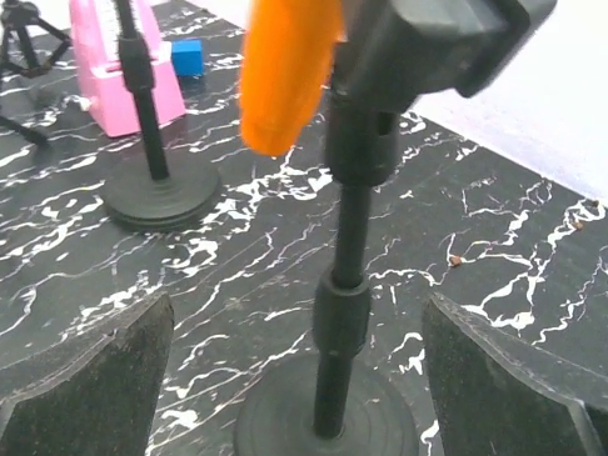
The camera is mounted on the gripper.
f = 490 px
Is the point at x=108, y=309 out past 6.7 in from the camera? Yes.
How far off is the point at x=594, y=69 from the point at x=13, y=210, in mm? approx 534 mm
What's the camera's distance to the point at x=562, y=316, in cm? Roughly 37.0 cm from the viewpoint.
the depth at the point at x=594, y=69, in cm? That's 43.4 cm.
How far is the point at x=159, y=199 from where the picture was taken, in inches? 16.9 in from the camera.
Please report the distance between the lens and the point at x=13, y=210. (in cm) Close to 43.8 cm.
